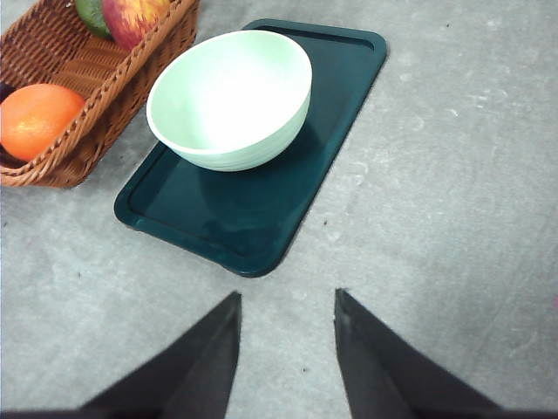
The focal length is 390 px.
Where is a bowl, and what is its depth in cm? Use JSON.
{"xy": [228, 98], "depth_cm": 36.3}
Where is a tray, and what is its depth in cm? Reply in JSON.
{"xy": [254, 210], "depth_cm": 31.8}
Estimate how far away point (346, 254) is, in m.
0.288
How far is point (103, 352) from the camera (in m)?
0.288
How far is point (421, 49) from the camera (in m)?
0.377
